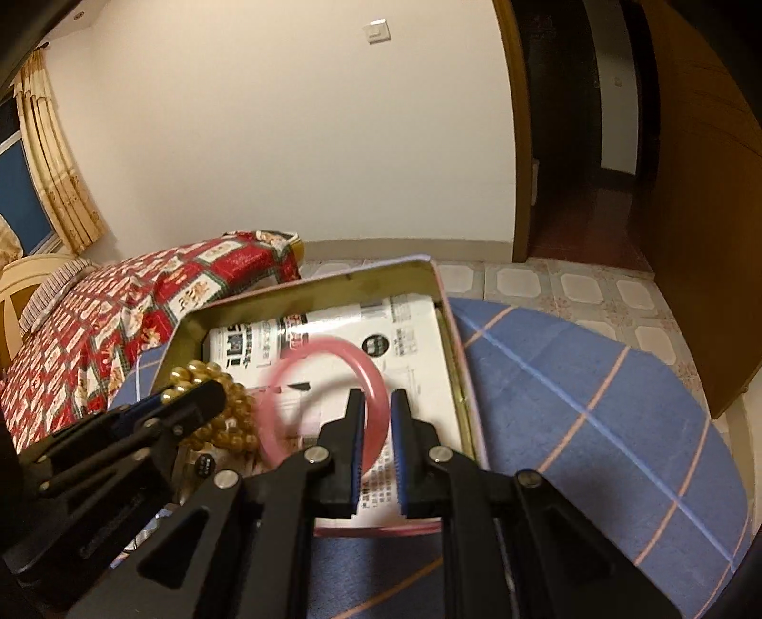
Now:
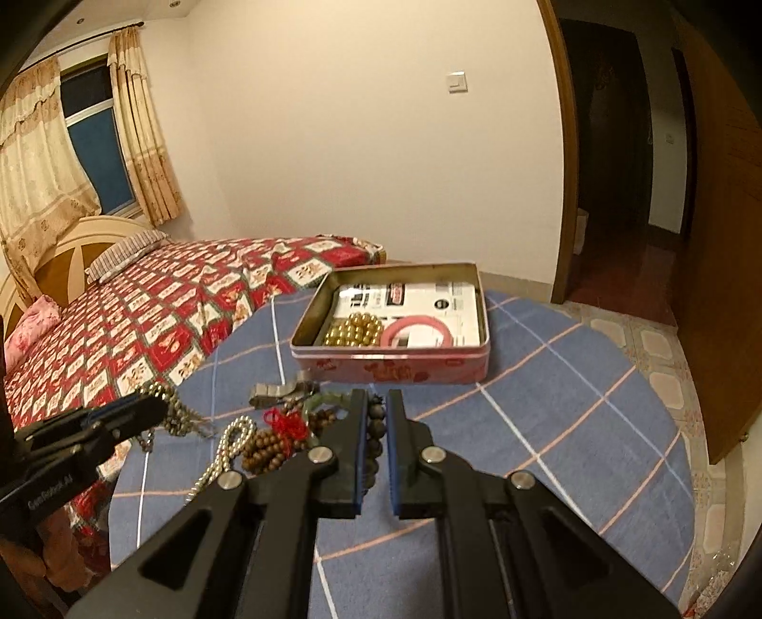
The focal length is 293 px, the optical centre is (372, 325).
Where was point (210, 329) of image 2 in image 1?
[88, 409]
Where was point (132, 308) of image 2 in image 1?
[47, 369]
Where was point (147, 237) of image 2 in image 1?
[69, 269]
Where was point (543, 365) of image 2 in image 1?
[583, 463]
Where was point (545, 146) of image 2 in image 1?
[488, 90]
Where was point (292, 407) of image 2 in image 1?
hidden
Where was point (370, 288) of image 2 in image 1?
[252, 329]
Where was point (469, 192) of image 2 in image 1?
[404, 151]
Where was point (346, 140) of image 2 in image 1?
[257, 117]
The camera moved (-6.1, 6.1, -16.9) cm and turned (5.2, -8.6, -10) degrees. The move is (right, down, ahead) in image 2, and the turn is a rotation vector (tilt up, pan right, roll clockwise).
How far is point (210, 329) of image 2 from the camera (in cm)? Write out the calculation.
Same point in image 1: (88, 409)
Lens distortion: too large to triangulate
Depth ≈ 42.8 cm
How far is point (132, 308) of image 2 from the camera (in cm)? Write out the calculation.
Same point in image 1: (47, 369)
Lens distortion: too large to triangulate
Depth ≈ 65.6 cm
